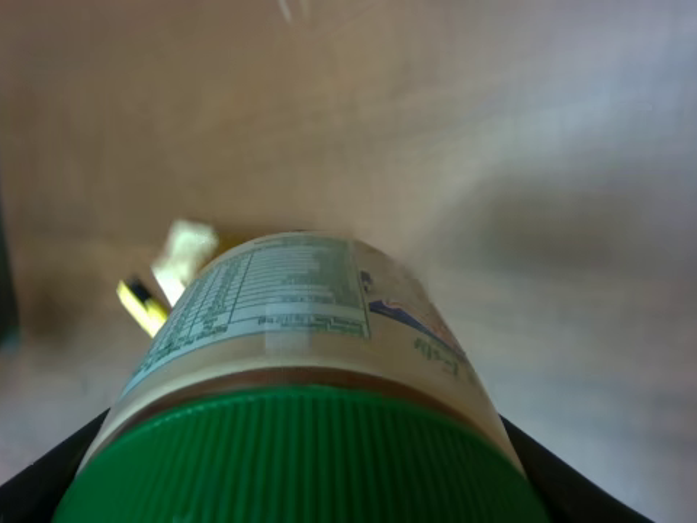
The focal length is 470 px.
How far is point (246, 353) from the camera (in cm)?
7.1
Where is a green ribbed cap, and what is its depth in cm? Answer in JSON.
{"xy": [330, 455], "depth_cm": 5.6}
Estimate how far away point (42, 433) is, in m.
0.583
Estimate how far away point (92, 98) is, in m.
0.442
